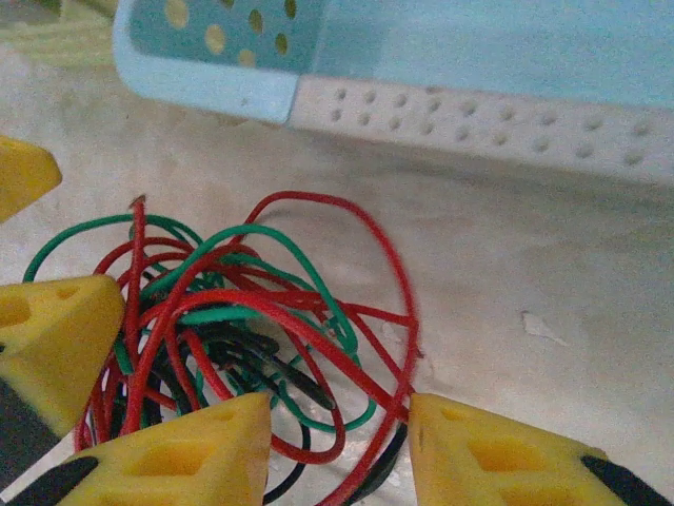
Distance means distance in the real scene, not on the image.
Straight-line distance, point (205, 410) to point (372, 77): 142 mm.
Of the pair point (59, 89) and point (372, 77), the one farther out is point (59, 89).
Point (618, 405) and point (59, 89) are 344 mm apart.
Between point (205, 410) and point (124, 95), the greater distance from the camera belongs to point (124, 95).
